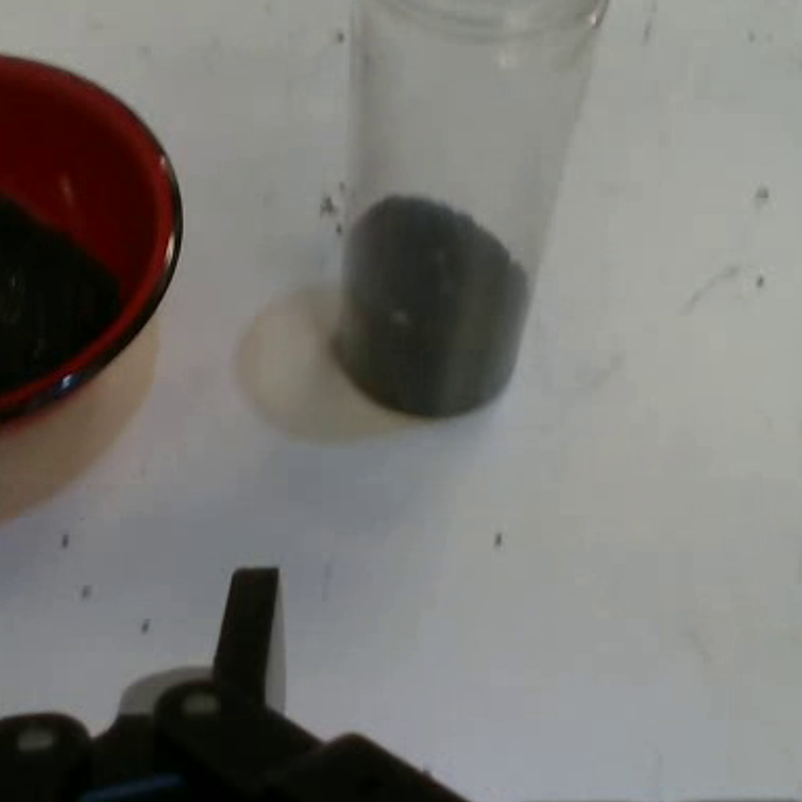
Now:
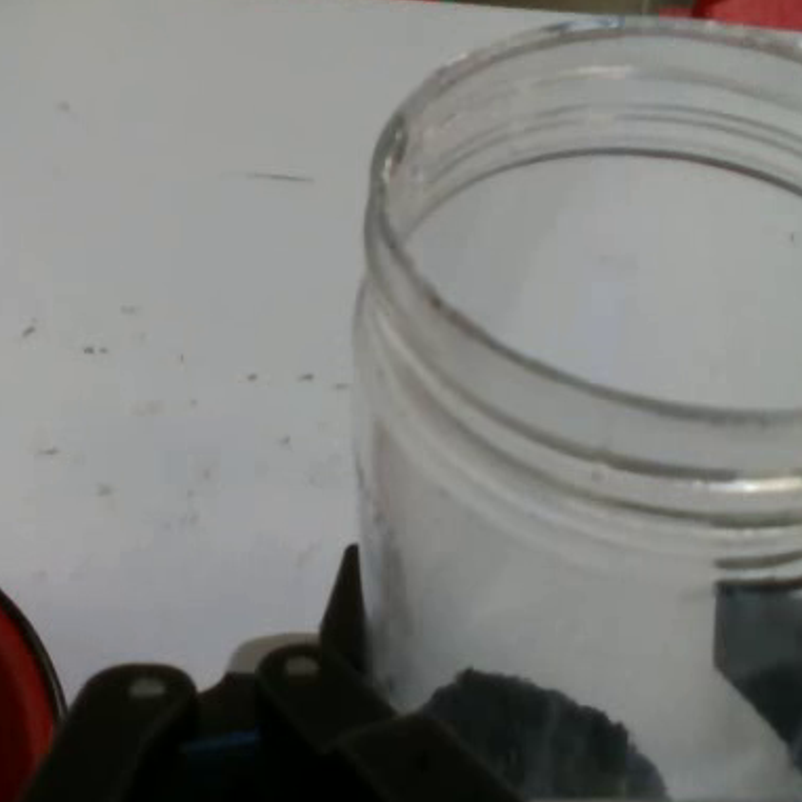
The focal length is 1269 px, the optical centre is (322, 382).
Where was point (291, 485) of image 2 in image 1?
[275, 43]
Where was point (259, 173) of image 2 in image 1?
out of view
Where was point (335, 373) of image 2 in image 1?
out of view
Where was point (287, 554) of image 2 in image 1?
[278, 89]
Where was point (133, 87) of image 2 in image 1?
out of view
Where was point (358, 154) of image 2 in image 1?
out of view
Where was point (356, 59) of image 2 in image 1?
out of view
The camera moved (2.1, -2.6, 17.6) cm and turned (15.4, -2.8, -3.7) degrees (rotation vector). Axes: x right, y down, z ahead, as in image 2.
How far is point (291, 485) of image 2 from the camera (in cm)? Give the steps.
Same point in image 1: (275, 43)
Lens distortion: small
Corrected for the turn = (275, 43) rotated by (-15.4, 2.8, 3.7) degrees = (348, 391)
Parallax in y = 391 - 485 = -94 px
Pixels from centre = 391 - 382 = 9 px
Depth = (focal length * move down - pixels from centre * move ahead) / parallax = (1269 * (-2.6) - 9 * 17.6) / (-94) = (-3299.4 - 158.4) / (-94) = -3457.8 / (-94) = 36.8 cm
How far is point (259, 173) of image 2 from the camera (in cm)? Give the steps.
Same point in image 1: out of view, so can't triangulate
Estimated depth ≈ 50.2 cm
